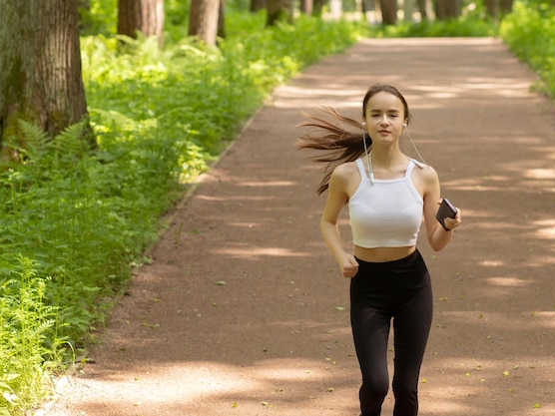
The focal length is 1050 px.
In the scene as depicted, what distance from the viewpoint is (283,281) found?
30.2 ft

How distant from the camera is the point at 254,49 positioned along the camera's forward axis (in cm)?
2390

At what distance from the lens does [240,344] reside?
757cm

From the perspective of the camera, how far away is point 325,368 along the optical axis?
7.06 metres

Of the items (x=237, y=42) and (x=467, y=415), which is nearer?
(x=467, y=415)

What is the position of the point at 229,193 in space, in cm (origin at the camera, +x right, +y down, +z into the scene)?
(-58, -18, 1256)

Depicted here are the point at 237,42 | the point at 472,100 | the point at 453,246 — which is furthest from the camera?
the point at 237,42

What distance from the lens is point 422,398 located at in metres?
6.48

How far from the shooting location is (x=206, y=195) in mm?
12330

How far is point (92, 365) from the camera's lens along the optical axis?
277 inches

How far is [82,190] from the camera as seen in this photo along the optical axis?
939 cm

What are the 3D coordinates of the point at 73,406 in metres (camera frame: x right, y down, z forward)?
(-1.22, 1.19, 6.27)

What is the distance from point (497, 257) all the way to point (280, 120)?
8.49 meters

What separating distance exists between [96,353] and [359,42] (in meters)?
33.5

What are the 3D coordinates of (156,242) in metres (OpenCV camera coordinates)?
(-1.17, 0.34, 10.14)

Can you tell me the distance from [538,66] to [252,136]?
10.4 metres

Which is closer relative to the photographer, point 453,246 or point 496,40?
point 453,246

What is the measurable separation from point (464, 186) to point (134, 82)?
6.52 metres

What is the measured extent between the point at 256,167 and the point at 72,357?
23.7 ft

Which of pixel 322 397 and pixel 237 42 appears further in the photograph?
pixel 237 42

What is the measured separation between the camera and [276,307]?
334 inches

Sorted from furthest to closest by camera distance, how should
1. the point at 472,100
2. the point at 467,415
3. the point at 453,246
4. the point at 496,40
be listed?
1. the point at 496,40
2. the point at 472,100
3. the point at 453,246
4. the point at 467,415

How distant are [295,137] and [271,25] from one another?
1625 centimetres
